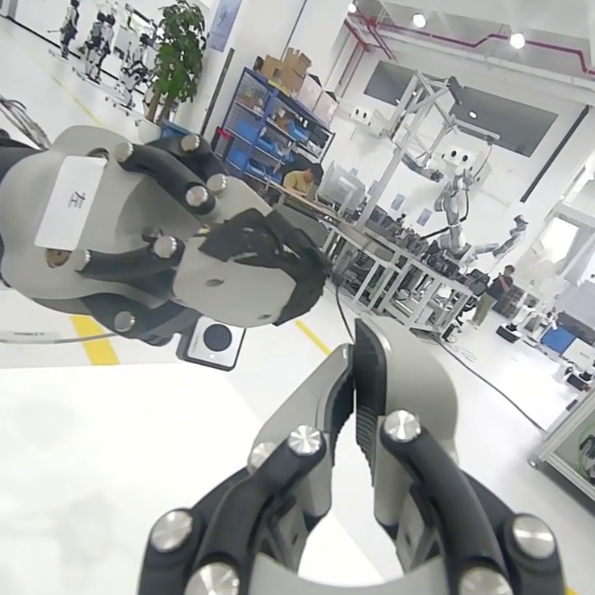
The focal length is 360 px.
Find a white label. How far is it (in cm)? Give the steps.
Position in the image: (79, 177)
Edges: (54, 249), (85, 157)
Apparent span = √((85 − 54)² + (249 − 157)²) = 97 px
Physical span ≈ 3.8 cm
Depth = focal length × physical span ÷ apparent span = 360 × 3.8 ÷ 97 = 14.1 cm
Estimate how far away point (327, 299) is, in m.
3.745
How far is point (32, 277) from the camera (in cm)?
13.3
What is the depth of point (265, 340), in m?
2.346
